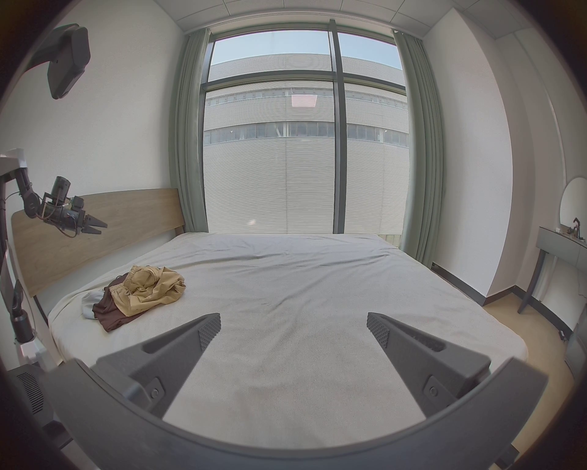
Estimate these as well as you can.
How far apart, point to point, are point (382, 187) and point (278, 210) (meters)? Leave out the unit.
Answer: 1.06
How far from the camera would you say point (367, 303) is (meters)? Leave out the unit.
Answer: 0.52
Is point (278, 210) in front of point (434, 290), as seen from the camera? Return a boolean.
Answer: False
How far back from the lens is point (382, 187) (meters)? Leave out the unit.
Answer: 1.41
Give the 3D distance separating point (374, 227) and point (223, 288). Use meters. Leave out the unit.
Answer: 1.47
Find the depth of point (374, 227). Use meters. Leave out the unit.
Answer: 1.51
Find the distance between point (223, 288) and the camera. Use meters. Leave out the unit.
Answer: 0.62
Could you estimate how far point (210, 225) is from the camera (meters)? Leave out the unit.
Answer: 1.60
